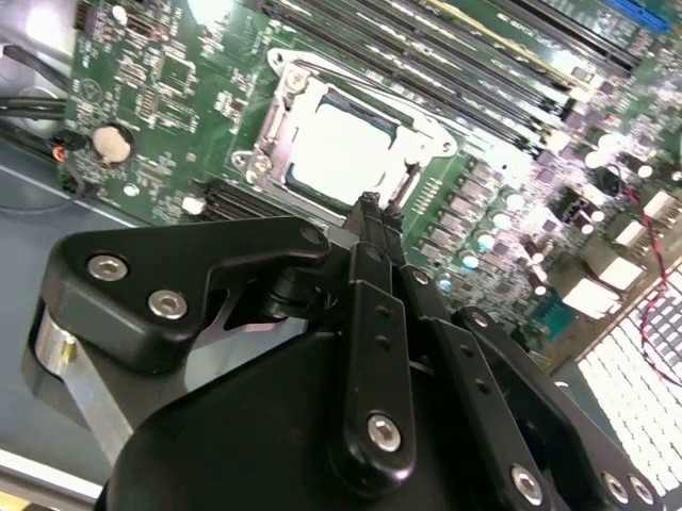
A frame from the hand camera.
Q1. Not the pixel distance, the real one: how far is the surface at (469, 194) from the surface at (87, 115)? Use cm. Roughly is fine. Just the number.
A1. 21

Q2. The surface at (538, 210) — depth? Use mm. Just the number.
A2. 227

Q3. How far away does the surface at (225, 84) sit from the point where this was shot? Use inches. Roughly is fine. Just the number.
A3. 8

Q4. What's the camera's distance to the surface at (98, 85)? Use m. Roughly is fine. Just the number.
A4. 0.22

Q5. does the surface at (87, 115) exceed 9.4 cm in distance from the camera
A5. Yep.

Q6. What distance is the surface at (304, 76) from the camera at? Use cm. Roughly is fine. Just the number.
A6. 20

